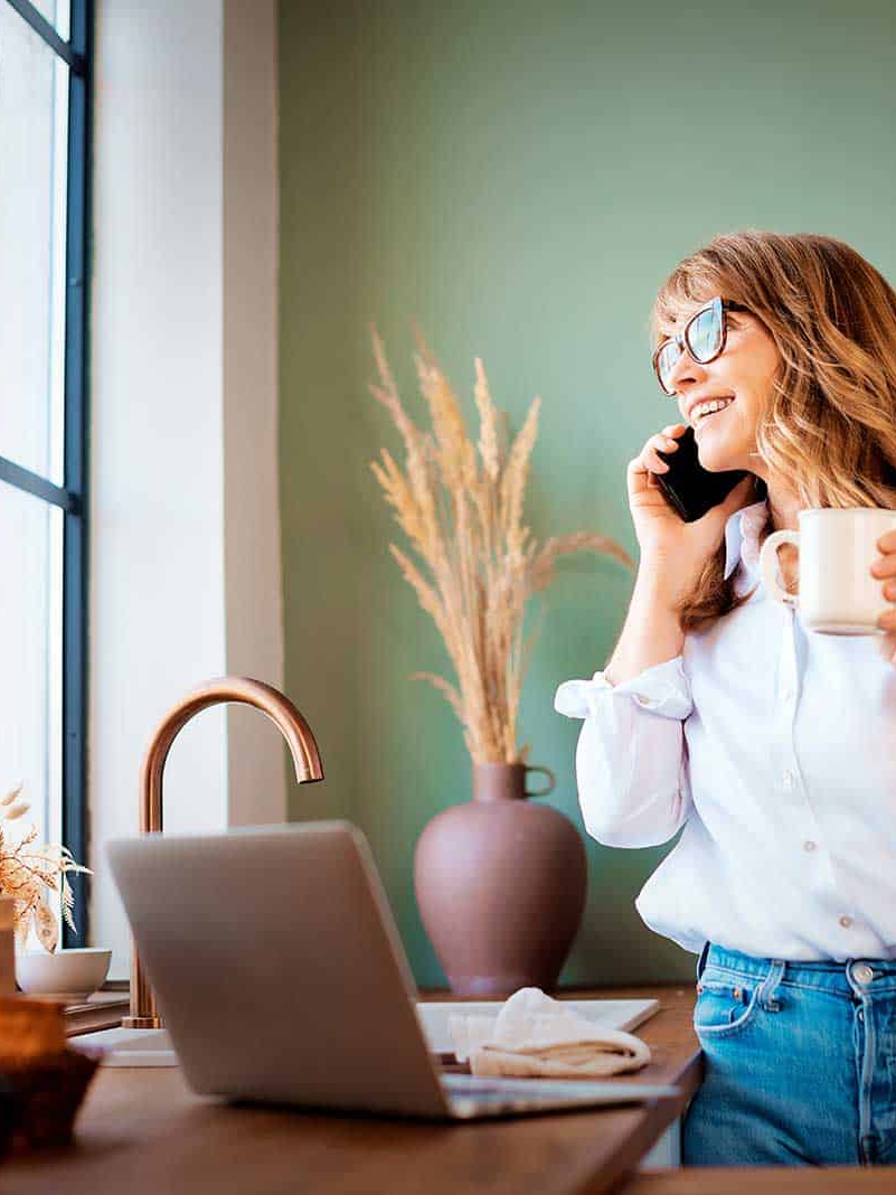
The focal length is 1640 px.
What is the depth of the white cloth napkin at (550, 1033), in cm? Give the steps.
Edges: (455, 1044), (647, 1044)
Real size ≈ 16.3 cm
Apparent size = 647 - 455 = 192 px
Distance from the camera = focal length · real size / apparent size = 1640 · 16.3 / 192 = 139.2 cm
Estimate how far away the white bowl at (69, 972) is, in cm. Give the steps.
Edges: (16, 975), (107, 975)
Real size ≈ 10.9 cm
Apparent size = 107 - 16 = 91 px
Distance from the camera = focal length · real size / apparent size = 1640 · 10.9 / 91 = 196.4 cm
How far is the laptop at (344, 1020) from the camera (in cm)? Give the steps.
Edges: (184, 1084), (676, 1088)
Real size ≈ 34.1 cm
Apparent size = √((676 - 184)² + (1088 - 1084)²) = 492 px
Distance from the camera = focal length · real size / apparent size = 1640 · 34.1 / 492 = 113.7 cm
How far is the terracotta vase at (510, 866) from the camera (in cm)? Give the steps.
Edges: (500, 763), (500, 998)
Real size ≈ 38.7 cm
Apparent size = 998 - 763 = 235 px
Distance from the camera = focal length · real size / apparent size = 1640 · 38.7 / 235 = 270.1 cm
